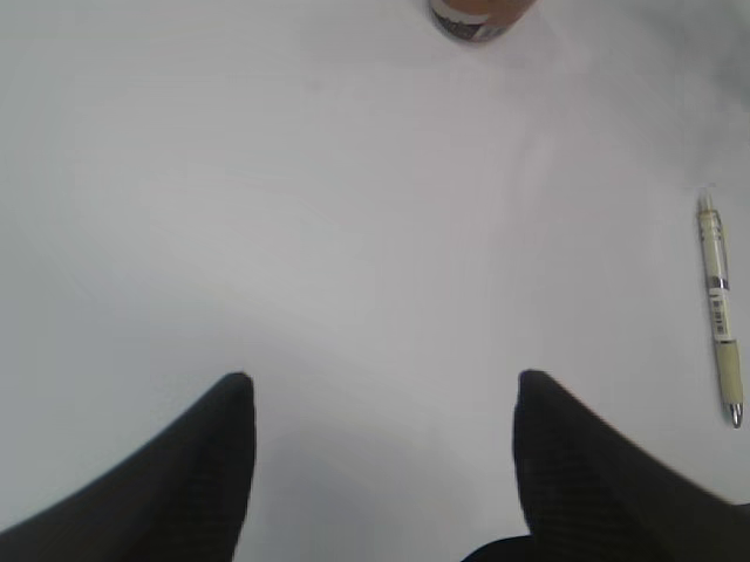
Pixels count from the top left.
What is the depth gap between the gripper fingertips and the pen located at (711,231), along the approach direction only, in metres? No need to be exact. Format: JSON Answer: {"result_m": 0.24}
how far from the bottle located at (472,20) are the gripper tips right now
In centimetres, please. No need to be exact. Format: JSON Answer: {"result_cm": 25}
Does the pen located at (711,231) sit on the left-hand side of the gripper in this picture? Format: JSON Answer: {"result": false}
